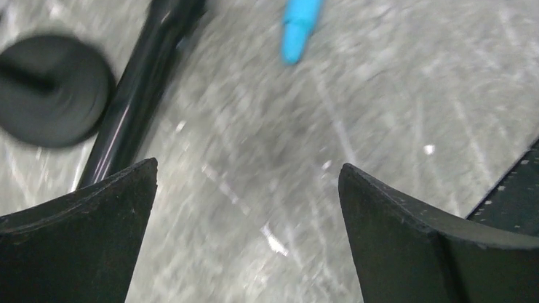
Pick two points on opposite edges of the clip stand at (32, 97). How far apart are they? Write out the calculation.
Actual span ≈ 9.5 cm
Opposite edges: (32, 143), (33, 36)
Span in pixels = sqrt((33 - 32)^2 + (143 - 36)^2) = 107 px
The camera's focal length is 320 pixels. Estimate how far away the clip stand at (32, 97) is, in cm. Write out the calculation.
Distance from the camera = focal length * actual span / span in pixels = 320 * 9.5 / 107 = 28.4 cm
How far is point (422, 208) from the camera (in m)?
0.091
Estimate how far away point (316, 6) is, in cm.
29.0
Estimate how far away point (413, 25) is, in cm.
32.3
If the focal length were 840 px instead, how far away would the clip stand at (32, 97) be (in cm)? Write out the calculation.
Distance from the camera = focal length * actual span / span in pixels = 840 * 9.5 / 107 = 74.6 cm
